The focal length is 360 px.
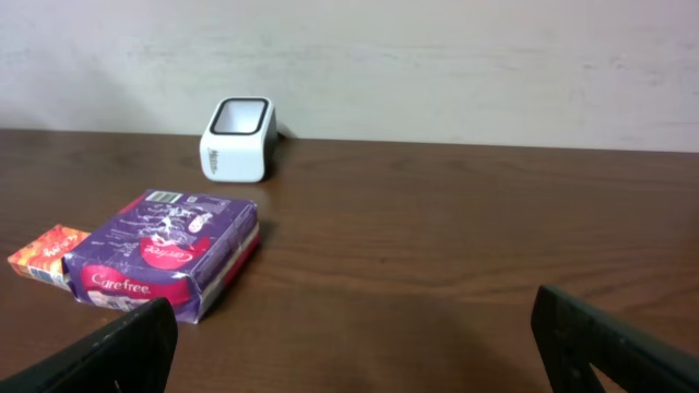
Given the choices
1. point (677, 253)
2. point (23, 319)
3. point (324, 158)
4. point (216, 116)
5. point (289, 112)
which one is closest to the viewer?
point (23, 319)

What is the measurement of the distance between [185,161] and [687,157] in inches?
30.61

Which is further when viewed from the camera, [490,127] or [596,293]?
[490,127]

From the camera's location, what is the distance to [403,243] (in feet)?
1.230

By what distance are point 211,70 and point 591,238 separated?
1.906 feet

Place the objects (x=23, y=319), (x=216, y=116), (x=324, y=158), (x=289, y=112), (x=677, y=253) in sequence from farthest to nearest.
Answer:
(x=289, y=112) > (x=324, y=158) > (x=216, y=116) > (x=677, y=253) > (x=23, y=319)

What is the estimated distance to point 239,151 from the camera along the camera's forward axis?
46.1cm

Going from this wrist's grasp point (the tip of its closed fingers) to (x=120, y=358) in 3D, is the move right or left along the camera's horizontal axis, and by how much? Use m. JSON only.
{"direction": "left", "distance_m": 0.047}

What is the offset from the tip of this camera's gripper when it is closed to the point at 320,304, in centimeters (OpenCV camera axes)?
(-2.2, 6.0, 21.2)

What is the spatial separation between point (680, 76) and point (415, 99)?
38.0 centimetres

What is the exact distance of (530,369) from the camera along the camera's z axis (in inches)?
9.96

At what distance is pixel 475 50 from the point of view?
1.706 ft

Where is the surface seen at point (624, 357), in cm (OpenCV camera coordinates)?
(5.1, 3.0, 6.4)

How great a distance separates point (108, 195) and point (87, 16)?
1.022 feet

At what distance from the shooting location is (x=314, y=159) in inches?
21.60

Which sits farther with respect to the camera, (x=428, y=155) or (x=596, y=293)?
(x=428, y=155)

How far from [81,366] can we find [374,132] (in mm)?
564

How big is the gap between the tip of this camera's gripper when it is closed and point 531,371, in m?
0.225

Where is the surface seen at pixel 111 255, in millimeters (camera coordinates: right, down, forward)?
(-186, 48, 279)

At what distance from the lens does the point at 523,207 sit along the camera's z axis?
16.90 inches

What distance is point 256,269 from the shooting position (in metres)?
0.346

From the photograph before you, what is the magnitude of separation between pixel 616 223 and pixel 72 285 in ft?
1.801

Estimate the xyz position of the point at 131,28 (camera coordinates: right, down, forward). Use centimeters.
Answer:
(-34.1, -26.4, 55.7)

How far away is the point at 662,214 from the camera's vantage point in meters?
0.415

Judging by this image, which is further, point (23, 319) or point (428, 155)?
point (428, 155)

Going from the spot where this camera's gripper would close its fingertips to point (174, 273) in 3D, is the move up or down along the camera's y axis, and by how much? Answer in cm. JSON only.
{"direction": "down", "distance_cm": 2.3}

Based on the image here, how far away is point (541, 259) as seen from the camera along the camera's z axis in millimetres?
352
